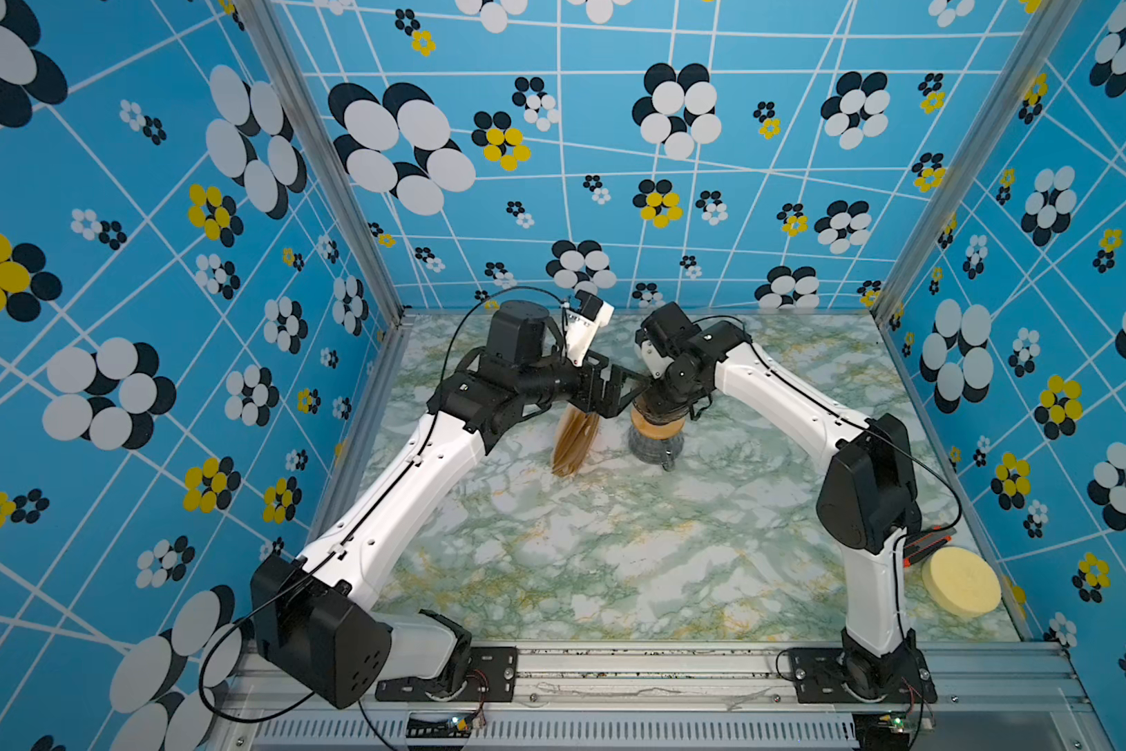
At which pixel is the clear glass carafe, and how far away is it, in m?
(665, 452), 0.901 m
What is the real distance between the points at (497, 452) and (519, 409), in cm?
45.4
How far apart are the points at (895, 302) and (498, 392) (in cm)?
104.9
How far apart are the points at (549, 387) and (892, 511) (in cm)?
40.1
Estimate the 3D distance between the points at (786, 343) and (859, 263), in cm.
24.8
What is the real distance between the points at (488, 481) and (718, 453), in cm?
44.5
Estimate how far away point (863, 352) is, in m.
1.151
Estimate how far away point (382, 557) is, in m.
0.433
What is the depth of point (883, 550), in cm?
55.2
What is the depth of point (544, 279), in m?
1.201
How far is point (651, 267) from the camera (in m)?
1.186
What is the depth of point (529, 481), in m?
0.957
